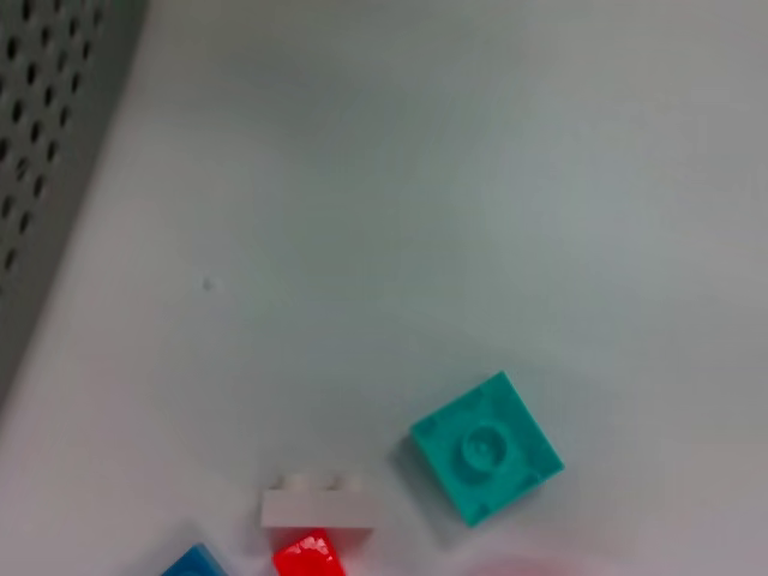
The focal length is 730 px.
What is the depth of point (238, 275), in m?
0.224
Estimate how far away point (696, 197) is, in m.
0.234
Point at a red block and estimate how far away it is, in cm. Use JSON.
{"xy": [313, 557], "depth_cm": 19.7}
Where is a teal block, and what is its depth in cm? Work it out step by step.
Pixel: (484, 444)
Edges: (456, 400), (517, 499)
Size in pixels = √((517 − 456)² + (499 − 400)²) = 116 px
Physical size ≈ 3.1 cm
Distance from the camera = focal length × physical size ÷ size in pixels = 730 × 3.1 ÷ 116 = 19.5 cm
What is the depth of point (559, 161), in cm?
23.7
